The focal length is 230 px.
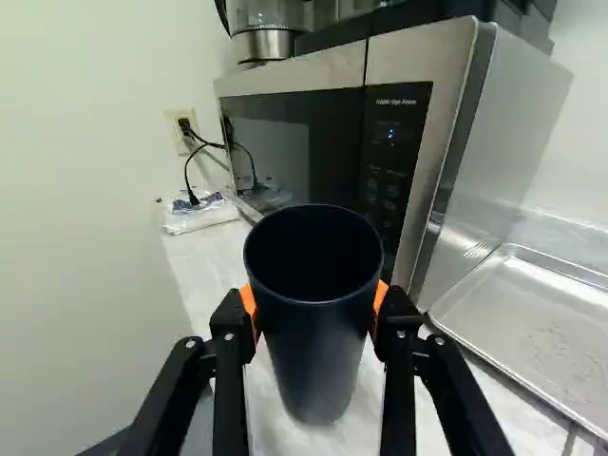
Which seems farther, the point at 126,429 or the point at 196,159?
the point at 126,429

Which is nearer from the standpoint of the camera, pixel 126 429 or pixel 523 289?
pixel 523 289

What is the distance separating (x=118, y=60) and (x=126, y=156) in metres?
0.207

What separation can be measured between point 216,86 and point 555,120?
0.618 meters

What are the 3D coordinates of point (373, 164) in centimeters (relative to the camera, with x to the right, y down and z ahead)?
(6.0, -7.2, 22.2)

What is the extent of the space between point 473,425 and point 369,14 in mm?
330

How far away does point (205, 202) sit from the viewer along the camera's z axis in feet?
2.056

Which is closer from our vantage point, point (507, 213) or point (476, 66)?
point (476, 66)

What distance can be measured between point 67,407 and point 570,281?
1.405 metres

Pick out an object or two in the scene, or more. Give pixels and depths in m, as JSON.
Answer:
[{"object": "tray", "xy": [537, 328], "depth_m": 0.314}, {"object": "cup", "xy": [318, 351], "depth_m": 0.116}]

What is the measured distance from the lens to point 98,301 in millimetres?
651

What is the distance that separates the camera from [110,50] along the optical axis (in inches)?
18.50

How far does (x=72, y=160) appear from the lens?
0.505 meters

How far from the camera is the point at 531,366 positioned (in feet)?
0.871

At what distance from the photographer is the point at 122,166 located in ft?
1.847

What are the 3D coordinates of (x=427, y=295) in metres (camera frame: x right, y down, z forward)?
(0.143, 0.072, 0.282)

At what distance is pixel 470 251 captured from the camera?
326 millimetres

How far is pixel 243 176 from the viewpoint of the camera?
0.510 metres
